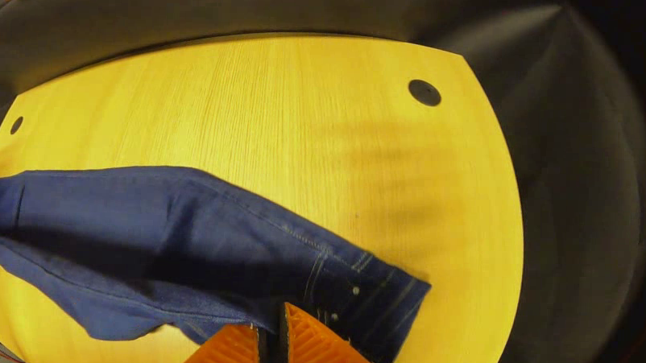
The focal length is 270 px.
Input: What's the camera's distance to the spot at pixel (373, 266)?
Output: 25.0 centimetres
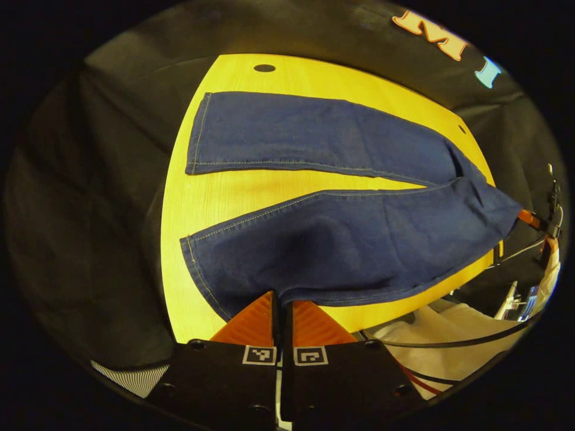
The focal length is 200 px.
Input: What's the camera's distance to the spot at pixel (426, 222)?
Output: 30.6 centimetres
